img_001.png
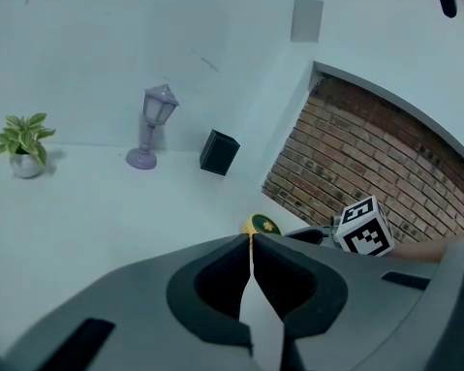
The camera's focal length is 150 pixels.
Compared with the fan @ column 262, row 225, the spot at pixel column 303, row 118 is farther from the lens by 17.5 inches.
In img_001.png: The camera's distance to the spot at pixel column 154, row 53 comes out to 9.4 inches.
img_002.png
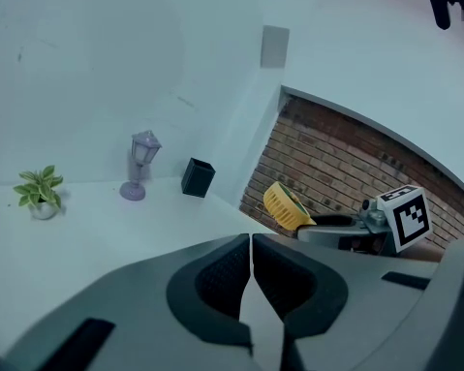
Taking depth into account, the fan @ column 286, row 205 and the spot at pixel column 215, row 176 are 26.9 inches apart.
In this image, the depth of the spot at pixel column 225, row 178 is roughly 32.4 inches.
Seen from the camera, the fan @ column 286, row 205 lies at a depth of 7.4 inches.
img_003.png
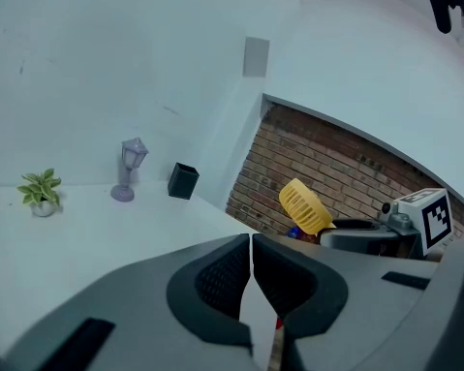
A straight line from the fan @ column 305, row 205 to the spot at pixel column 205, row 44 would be 25.8 inches long.
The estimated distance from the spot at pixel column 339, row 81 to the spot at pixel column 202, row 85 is 29.7 inches.
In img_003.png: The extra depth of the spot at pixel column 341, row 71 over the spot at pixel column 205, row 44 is 5.2 inches.
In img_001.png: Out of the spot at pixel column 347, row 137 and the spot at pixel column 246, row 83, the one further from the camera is the spot at pixel column 347, row 137.
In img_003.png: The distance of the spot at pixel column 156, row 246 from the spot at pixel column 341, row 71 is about 45.4 inches.
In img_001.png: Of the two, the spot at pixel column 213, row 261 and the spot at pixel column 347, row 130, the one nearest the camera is the spot at pixel column 213, row 261.
